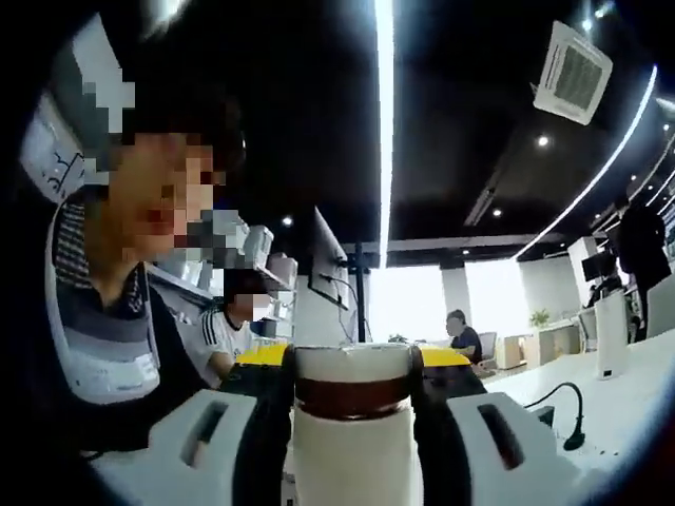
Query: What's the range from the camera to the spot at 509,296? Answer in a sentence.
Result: The camera is 3.97 meters from the spot at 509,296.
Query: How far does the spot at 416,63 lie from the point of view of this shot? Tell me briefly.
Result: Maybe 1.42 meters.
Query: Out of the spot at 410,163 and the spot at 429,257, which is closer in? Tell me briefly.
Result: Closer: the spot at 410,163
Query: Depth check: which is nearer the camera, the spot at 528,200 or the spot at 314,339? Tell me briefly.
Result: the spot at 528,200
